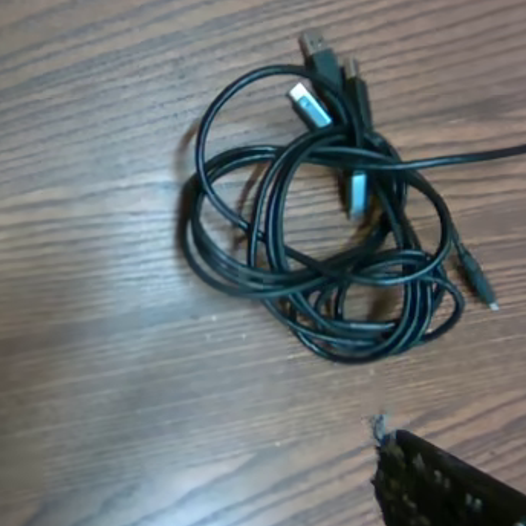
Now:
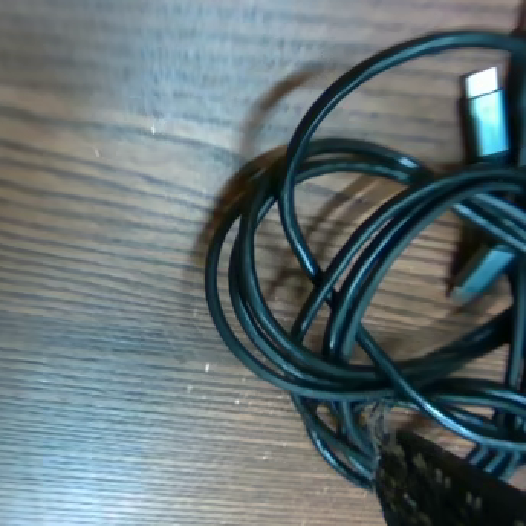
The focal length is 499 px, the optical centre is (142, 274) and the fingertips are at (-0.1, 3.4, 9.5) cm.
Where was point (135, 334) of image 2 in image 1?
[159, 310]
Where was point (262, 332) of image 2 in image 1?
[229, 270]
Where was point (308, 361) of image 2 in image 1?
[263, 277]
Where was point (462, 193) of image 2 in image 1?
[307, 150]
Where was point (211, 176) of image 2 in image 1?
[167, 199]
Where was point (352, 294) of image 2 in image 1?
[271, 228]
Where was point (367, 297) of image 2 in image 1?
[280, 225]
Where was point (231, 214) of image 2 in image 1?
[185, 215]
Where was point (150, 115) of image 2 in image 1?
[118, 178]
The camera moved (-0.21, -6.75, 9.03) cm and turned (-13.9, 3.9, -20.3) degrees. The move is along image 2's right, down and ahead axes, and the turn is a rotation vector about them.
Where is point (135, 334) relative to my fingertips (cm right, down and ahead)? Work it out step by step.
Match in image 1: (159, 310)
Lens distortion: small
Without the rotation = (159, 310) rotated by (13.9, -3.9, 20.3) degrees = (133, 188)
Parallax in y = 188 - 334 = -146 px
Pixels from centre = 188 - 274 = -86 px
Depth = (focal length * move down - pixels from centre * move ahead) / parallax = (499 * (-6.75) - (-86) * 9.03) / (-146) = (-3368.25 - (-776.58)) / (-146) = -2591.67 / (-146) = 17.8 cm
Right of the camera = (x - centre x) * depth / focal length = (135 - 142) * 17.8 / 499 = -0.2 cm
Down from the camera = (y - centre y) * depth / focal length = (334 - 274) * 17.8 / 499 = 2.1 cm
From the fingertips = (right, down, depth) - fingertips = (-0.2, 2.1, 17.8) - (-0.1, 3.4, 9.5) = (-0.1, -1.3, 8.3) cm
Between the fingers? no
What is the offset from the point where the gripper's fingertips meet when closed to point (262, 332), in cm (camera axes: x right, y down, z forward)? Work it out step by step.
Match in image 1: (229, 270)
Lens distortion: small
Without the rotation = (229, 270) rotated by (13.9, -3.9, 20.3) degrees = (214, 175)
Parallax in y = 175 - 332 = -157 px
Pixels from centre = 175 - 274 = -99 px
Depth = (focal length * move down - pixels from centre * move ahead) / parallax = (499 * (-6.75) - (-99) * 9.03) / (-157) = (-3368.25 - (-893.97)) / (-157) = -2474.28 / (-157) = 15.8 cm
Right of the camera = (x - centre x) * depth / focal length = (262 - 142) * 15.8 / 499 = 3.8 cm
Down from the camera = (y - centre y) * depth / focal length = (332 - 274) * 15.8 / 499 = 1.8 cm
From the fingertips = (right, down, depth) - fingertips = (3.8, 1.8, 15.8) - (-0.1, 3.4, 9.5) = (3.9, -1.6, 6.3) cm
Between the fingers? no
